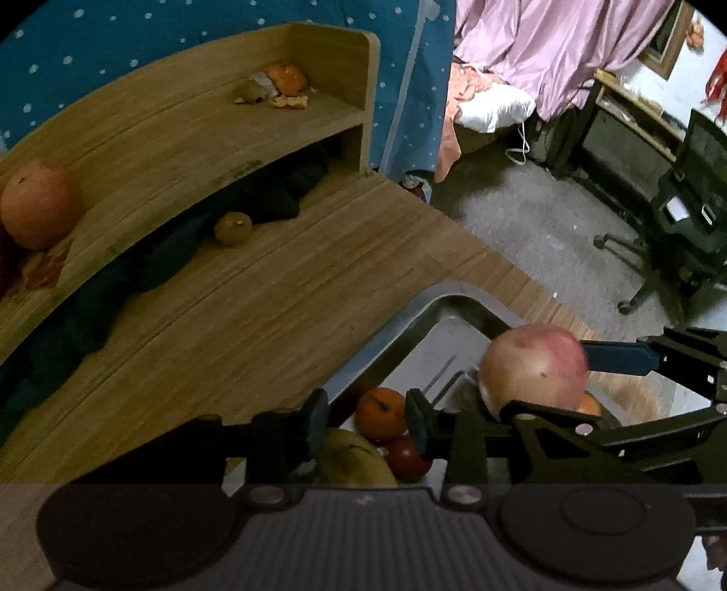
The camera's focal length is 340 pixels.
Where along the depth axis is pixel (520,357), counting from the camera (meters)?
Approx. 0.147 meters.

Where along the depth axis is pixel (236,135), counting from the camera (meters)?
Approx. 0.218 meters.

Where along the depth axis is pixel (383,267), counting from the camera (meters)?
Approx. 0.246 meters.

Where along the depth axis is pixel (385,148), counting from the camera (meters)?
Approx. 0.426 meters.

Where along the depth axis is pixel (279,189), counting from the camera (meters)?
Approx. 0.251 meters.

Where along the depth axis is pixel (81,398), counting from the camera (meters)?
Approx. 0.170 meters.

